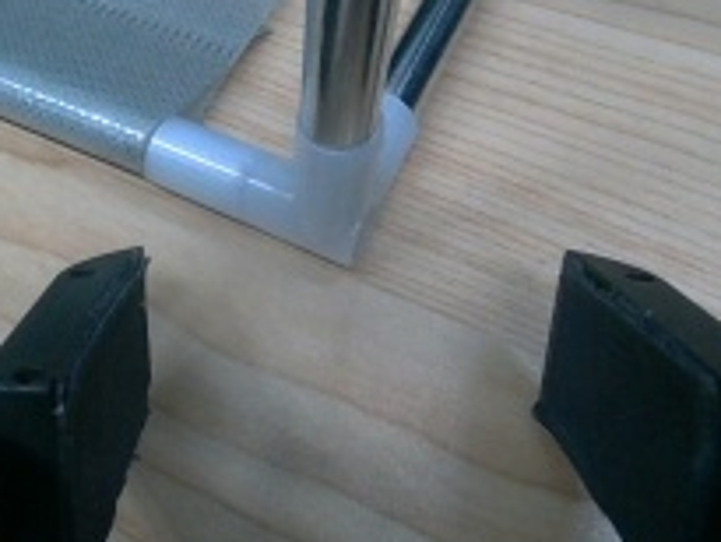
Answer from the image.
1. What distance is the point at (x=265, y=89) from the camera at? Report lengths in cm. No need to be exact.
The depth is 14 centimetres.
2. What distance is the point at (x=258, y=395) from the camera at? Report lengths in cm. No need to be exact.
It's roughly 11 centimetres from the lens.
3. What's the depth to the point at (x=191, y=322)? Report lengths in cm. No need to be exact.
Depth: 11 centimetres.
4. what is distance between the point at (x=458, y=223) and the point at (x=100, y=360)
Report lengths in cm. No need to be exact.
I'd say 7 centimetres.
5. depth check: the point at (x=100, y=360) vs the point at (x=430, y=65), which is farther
Probably the point at (x=430, y=65).
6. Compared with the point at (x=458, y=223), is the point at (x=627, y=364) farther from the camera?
No.
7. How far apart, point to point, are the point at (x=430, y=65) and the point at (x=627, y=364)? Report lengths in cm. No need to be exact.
approx 7 centimetres
